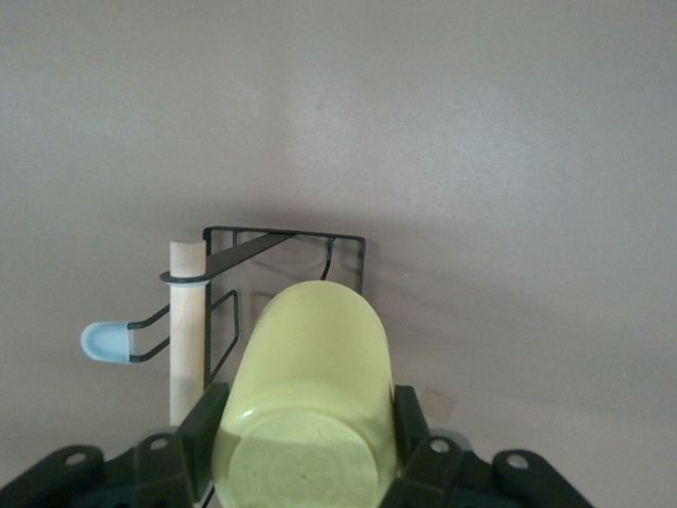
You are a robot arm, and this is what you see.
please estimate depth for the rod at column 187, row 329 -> Around 0.163 meters
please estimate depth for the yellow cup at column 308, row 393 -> Around 0.125 meters
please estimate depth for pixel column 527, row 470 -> Around 0.100 meters
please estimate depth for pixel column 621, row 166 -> Around 0.298 meters
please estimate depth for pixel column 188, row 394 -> Around 0.169 meters
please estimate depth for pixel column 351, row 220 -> Around 0.325 meters
